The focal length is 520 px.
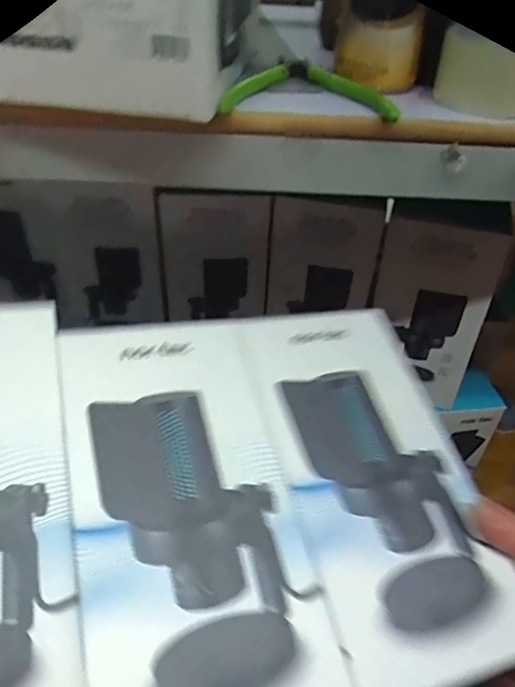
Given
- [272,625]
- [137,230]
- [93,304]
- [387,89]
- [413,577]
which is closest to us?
[272,625]

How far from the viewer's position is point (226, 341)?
1.107ft

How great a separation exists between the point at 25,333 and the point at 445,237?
0.38 m

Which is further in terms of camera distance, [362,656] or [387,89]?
[387,89]

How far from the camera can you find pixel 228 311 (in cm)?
61.5

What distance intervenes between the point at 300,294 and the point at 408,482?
0.32 metres

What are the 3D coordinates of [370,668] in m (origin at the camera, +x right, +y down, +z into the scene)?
(0.053, 0.152, 0.243)

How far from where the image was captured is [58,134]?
384 millimetres

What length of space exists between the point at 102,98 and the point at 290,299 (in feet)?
1.04

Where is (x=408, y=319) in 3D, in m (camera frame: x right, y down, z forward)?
(0.167, -0.026, 0.572)

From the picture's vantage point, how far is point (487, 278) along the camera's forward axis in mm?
526

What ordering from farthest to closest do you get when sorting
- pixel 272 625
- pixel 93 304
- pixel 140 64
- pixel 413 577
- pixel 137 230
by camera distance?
pixel 93 304 → pixel 137 230 → pixel 140 64 → pixel 413 577 → pixel 272 625

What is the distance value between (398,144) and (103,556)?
305mm

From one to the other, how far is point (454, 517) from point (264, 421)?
0.407 feet

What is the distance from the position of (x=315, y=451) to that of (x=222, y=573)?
3.48 inches

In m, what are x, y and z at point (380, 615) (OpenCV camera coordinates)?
(0.061, 0.136, 0.258)

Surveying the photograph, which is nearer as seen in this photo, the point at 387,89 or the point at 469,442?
the point at 387,89

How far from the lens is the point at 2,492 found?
259mm

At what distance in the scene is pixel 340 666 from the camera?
0.24 m

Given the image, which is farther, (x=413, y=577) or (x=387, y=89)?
(x=387, y=89)

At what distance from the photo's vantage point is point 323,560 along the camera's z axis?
0.881ft

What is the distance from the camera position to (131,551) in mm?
249

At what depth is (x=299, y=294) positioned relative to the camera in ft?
1.95
